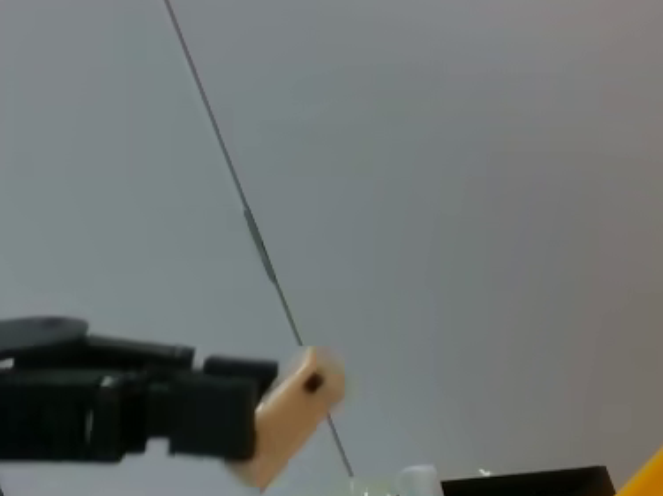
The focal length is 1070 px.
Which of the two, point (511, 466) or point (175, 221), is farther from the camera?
point (175, 221)

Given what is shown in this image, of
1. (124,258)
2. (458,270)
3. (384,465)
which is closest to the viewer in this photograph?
(458,270)

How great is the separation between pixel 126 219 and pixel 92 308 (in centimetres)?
8.8

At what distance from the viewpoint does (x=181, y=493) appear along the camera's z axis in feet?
2.558

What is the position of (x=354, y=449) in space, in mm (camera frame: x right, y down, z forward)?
(14, 125, 664)

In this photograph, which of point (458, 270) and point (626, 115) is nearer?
point (626, 115)

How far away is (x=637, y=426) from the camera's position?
1.783 ft

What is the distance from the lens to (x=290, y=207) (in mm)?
636

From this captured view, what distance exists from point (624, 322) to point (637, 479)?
270 mm

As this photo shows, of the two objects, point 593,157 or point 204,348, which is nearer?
point 593,157

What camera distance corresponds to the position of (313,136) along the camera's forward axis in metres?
0.610

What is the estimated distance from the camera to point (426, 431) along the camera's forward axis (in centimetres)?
62.5

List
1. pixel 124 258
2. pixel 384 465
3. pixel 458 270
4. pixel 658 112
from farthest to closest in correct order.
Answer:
pixel 124 258, pixel 384 465, pixel 458 270, pixel 658 112

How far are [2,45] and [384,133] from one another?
1.059ft

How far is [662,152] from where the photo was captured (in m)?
0.495

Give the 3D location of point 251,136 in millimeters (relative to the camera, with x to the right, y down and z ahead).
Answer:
(-47, -67, 637)

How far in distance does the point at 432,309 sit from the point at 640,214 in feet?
0.438

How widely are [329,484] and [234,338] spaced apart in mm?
113

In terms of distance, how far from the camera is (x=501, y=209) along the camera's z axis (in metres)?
0.552

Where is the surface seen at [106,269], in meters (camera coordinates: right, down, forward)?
(-0.160, 0.015, 0.754)

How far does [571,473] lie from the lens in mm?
325

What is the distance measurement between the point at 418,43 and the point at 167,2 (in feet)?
0.582

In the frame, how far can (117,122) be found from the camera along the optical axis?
70.3cm
